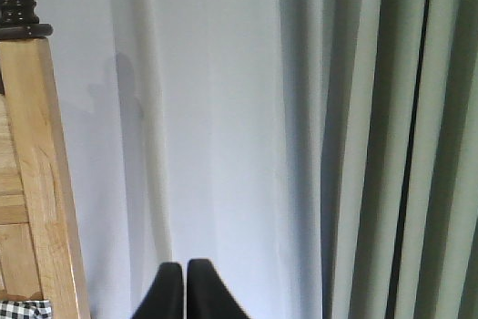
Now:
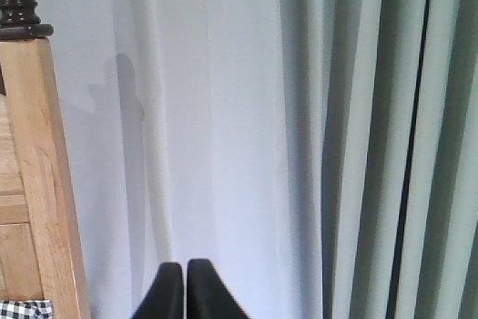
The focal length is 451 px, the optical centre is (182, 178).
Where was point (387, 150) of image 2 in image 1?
[387, 150]
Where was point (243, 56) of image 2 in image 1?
[243, 55]
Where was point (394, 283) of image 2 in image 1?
[394, 283]
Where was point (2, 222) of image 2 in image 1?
[1, 222]
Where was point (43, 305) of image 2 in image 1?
[42, 306]
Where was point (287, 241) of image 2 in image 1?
[286, 241]
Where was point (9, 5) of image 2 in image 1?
[8, 5]
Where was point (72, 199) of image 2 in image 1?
[71, 199]
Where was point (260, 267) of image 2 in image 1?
[260, 267]
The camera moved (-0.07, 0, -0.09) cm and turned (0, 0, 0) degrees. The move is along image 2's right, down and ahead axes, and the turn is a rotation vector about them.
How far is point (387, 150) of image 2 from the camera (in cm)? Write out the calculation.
In image 1: (387, 150)
Lens distortion: small
Without the rotation = (387, 150) rotated by (0, 0, 0) degrees = (387, 150)
Disparity in x = 387 − 387 = 0 px, too small to triangulate
Depth by eye ≈ 91.7 cm
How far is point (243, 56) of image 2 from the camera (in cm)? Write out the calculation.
In image 1: (243, 55)
Lens distortion: small
Without the rotation = (243, 55) rotated by (0, 0, 0) degrees = (243, 55)
Disparity in y = 55 − 56 = -1 px, too small to triangulate
Depth by eye ≈ 79.2 cm
